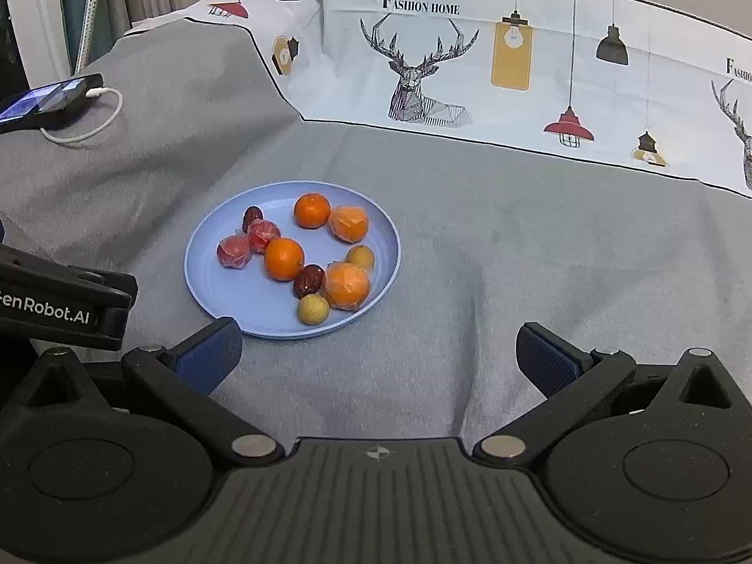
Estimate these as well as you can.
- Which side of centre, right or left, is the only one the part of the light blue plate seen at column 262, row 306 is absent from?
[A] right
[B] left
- A
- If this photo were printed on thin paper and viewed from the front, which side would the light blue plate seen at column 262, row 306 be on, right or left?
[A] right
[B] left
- B
